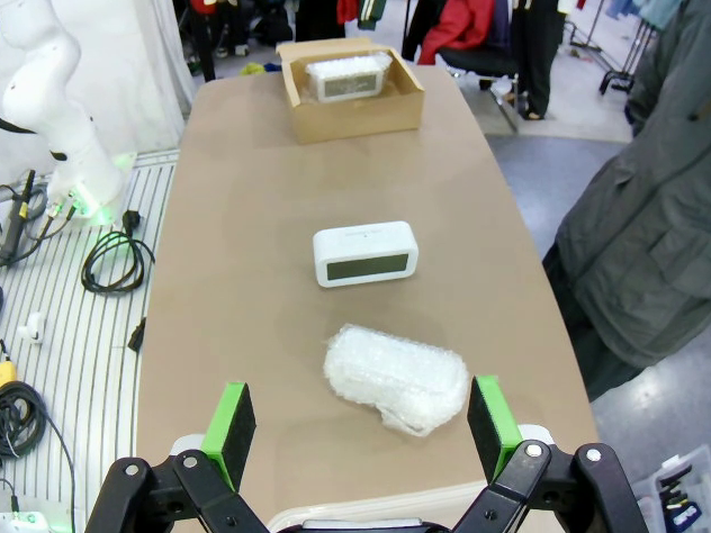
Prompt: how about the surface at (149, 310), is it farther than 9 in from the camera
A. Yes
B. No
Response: A

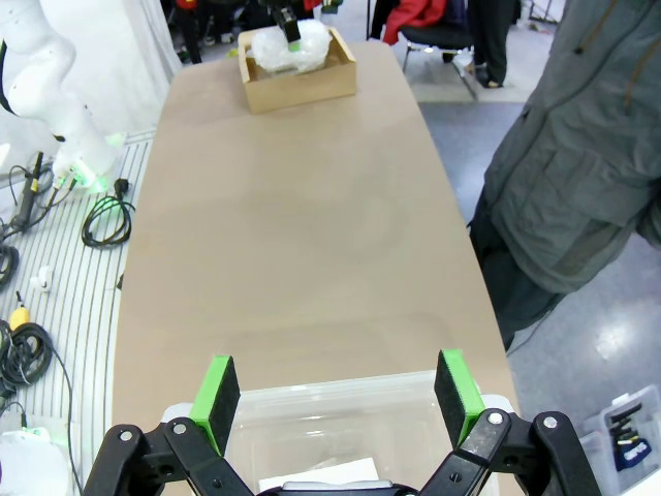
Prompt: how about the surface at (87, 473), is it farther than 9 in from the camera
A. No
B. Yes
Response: B

